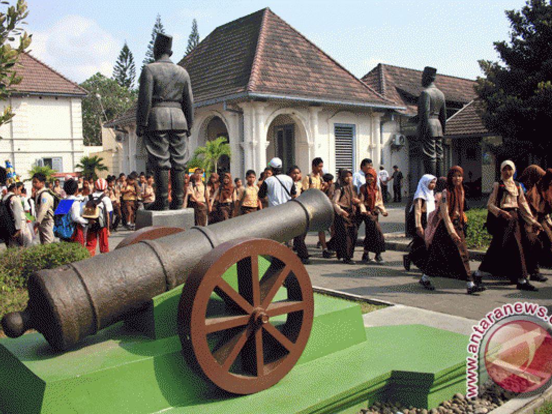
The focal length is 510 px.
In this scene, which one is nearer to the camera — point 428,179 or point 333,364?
point 333,364

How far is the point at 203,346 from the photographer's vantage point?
2896mm

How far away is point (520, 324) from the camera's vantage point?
442cm

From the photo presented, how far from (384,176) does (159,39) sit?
598 inches

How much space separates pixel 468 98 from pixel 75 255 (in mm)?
29065

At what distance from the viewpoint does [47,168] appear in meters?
25.5

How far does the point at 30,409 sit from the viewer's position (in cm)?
278

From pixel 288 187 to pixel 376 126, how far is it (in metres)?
14.5

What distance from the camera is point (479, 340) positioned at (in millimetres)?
3905

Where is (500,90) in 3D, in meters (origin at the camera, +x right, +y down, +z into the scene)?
(6.79, -3.53, 15.54)

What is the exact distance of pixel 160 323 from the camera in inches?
126

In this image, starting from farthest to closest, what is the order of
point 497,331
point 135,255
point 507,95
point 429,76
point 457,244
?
point 507,95, point 429,76, point 457,244, point 497,331, point 135,255

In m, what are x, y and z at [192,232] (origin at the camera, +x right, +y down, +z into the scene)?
(-0.58, 0.18, 3.53)

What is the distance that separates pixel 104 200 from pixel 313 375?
6.37 meters

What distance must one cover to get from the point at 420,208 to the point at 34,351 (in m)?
5.52

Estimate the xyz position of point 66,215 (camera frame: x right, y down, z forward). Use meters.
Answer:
(-3.35, 0.14, 8.17)

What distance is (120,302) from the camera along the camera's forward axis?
9.98 feet

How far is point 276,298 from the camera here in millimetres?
4000

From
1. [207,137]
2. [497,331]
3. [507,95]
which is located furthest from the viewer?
[207,137]

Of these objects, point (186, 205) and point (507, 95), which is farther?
point (507, 95)

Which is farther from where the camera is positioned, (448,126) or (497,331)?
(448,126)

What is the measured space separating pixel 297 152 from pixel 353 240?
11.7m

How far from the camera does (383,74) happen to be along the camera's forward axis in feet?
88.9
